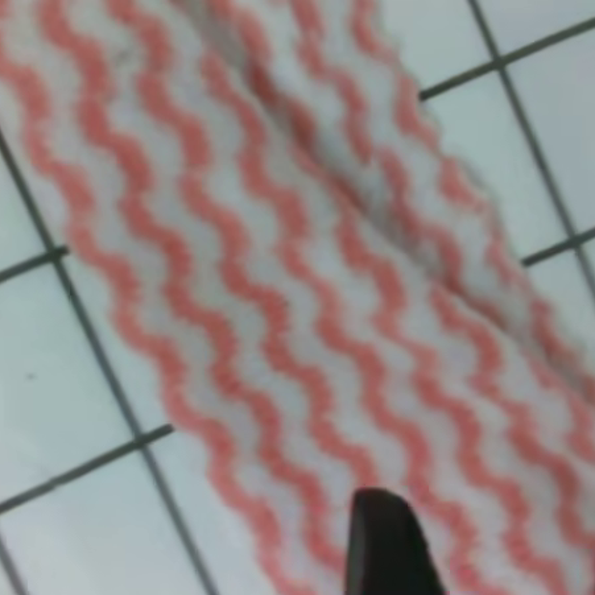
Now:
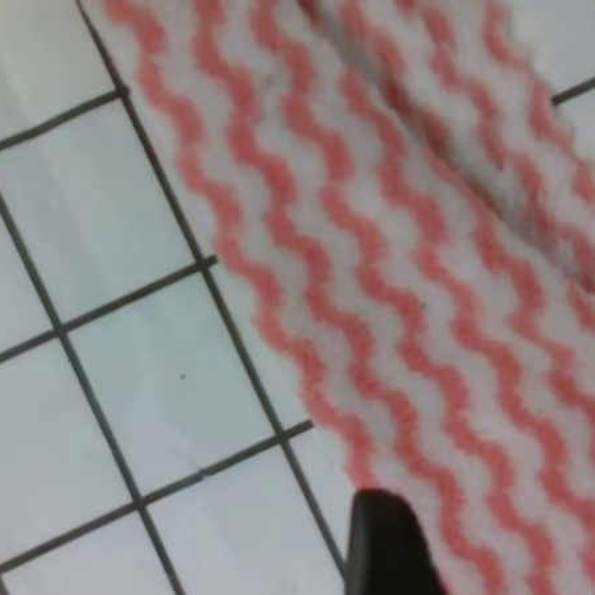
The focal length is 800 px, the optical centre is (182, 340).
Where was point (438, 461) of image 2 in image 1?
[300, 465]
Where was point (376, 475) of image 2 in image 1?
[239, 481]
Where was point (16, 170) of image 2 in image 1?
out of view
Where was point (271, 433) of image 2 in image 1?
[129, 438]
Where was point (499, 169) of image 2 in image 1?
[364, 164]
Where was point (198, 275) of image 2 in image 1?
[49, 266]
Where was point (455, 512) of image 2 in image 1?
[319, 518]
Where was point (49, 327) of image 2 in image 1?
out of view
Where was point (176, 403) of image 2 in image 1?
[23, 405]
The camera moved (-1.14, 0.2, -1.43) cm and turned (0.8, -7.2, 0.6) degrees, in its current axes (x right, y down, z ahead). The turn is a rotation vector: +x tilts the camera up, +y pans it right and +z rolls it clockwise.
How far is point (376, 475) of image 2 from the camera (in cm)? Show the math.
In image 1: (239, 481)
Lens distortion: small
Without the rotation = (239, 481) rotated by (-0.8, 7.2, -0.6) degrees = (343, 494)
Shift in x = 343 - 376 = -33 px
Pixels from centre = 343 - 182 = 161 px
Depth = (focal length × move right - pixels from centre × move ahead) / shift = (800 × (-1.14) - 161 × (-1.43)) / (-33) = (-912 - (-230.23)) / (-33) = -681.77 / (-33) = 20.7 cm
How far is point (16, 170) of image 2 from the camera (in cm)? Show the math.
In image 1: out of view, so can't triangulate
Estimated depth ≈ 20.2 cm
